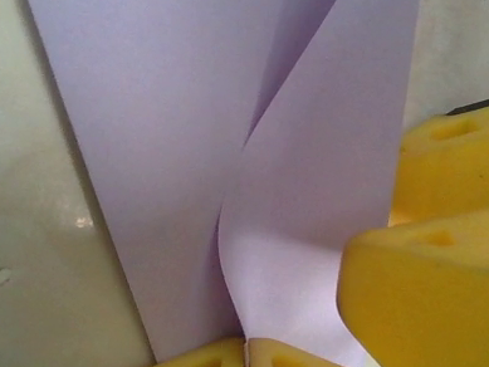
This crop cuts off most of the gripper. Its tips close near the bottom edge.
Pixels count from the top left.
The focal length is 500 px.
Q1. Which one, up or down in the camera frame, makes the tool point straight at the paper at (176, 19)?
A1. up

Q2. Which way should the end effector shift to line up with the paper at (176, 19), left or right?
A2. left

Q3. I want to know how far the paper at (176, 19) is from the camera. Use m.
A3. ~0.070 metres

